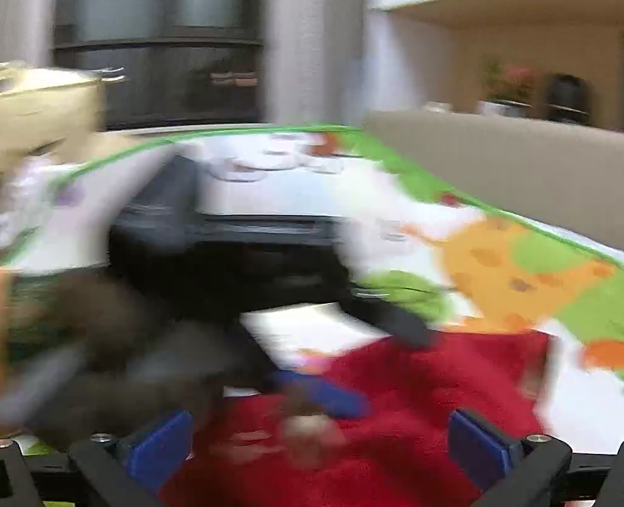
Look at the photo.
Using depth, how far is the surface at 175,326 from the surface at 129,107? Answer in a sentence.
=> In the real scene, the surface at 175,326 and the surface at 129,107 are separated by 264.5 centimetres, point to point.
Using depth, how far is the surface at 613,140 from the surface at 251,234? Answer in a sentence.
=> In the real scene, the surface at 613,140 and the surface at 251,234 are separated by 134.5 centimetres, point to point.
Using depth, how far is the surface at 267,160 from the surface at 14,77? Answer in a sentence.
=> In the real scene, the surface at 267,160 and the surface at 14,77 are separated by 78.1 centimetres, point to point.
Which of the surface at 58,212 and the surface at 613,140 is at the front, depth-wise? Answer in a sentence.
=> Depth-wise, of the surface at 58,212 and the surface at 613,140, the nearer is the surface at 58,212.
Which is farther away in this picture, the surface at 251,234 or the surface at 14,77? Answer in a sentence.
=> Between the surface at 251,234 and the surface at 14,77, the one lying at greater depth is the surface at 14,77.
What depth does the camera see the surface at 175,326 at? Answer in a sentence.
=> Looking through the camera, the surface at 175,326 is about 21.9 centimetres away.
What's the camera depth reading for the surface at 129,107? Answer in a sentence.
=> The distance between the lens and the surface at 129,107 is 247.9 centimetres.
